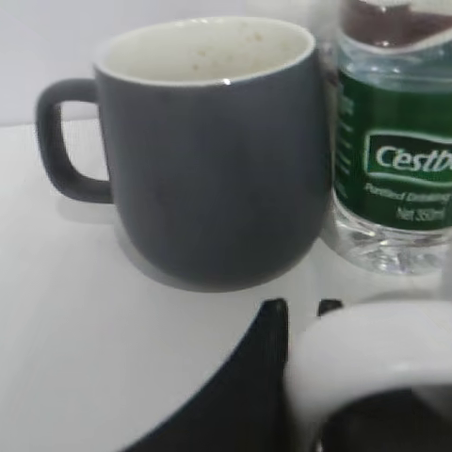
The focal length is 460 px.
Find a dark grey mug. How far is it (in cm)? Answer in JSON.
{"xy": [207, 151], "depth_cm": 14.5}
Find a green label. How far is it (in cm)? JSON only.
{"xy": [417, 141], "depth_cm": 15.1}
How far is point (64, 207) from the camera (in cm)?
23.4
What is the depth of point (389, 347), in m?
0.07
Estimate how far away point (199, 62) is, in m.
0.20
